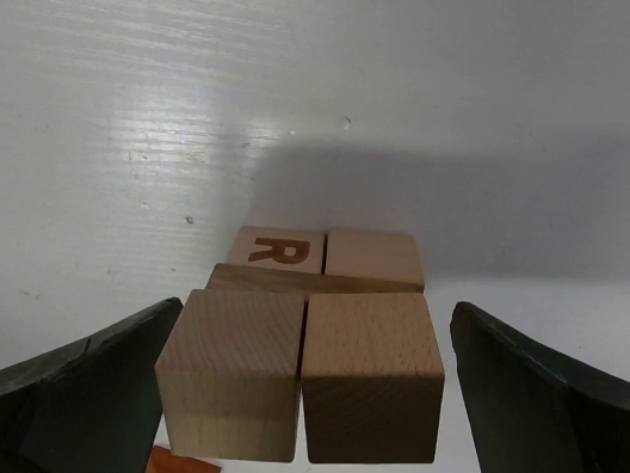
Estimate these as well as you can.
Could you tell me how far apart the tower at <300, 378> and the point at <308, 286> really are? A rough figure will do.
3 cm
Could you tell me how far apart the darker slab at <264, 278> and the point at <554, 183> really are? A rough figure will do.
10 cm
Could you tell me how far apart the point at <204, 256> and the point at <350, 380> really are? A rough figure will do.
9 cm
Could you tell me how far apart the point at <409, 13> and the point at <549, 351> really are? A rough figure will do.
10 cm
